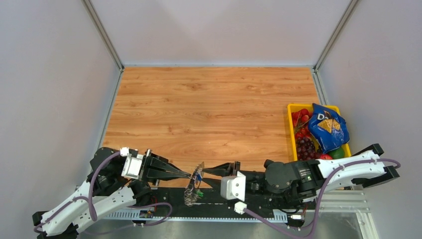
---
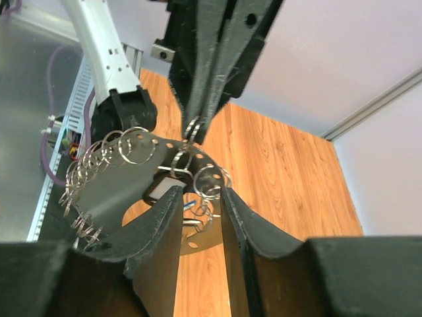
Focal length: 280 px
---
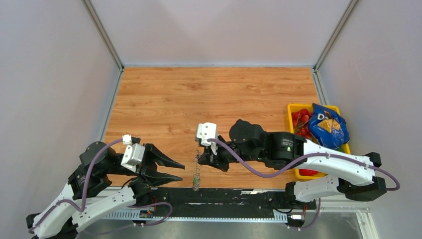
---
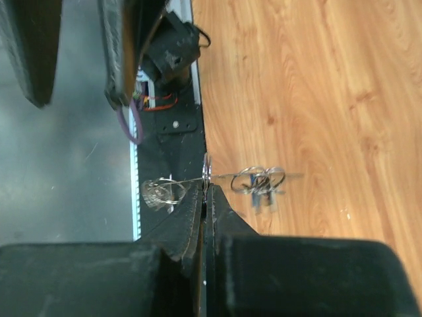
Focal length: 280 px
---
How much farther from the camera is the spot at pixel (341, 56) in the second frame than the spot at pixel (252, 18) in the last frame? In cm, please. 22.3
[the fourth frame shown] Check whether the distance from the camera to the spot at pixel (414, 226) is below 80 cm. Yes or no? Yes.
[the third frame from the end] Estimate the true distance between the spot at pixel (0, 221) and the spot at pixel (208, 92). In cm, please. 39.5
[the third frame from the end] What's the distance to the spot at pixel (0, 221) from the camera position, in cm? 39.0
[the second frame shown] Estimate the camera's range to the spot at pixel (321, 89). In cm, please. 86.1
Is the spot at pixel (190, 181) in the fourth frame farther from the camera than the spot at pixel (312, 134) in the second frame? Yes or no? No.
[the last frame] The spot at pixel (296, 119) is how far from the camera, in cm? 49.0
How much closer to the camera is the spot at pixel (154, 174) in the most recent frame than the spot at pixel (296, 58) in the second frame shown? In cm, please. 29.3
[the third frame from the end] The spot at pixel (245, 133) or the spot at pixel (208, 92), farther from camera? spot at pixel (245, 133)
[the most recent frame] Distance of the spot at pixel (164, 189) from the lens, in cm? 46.5
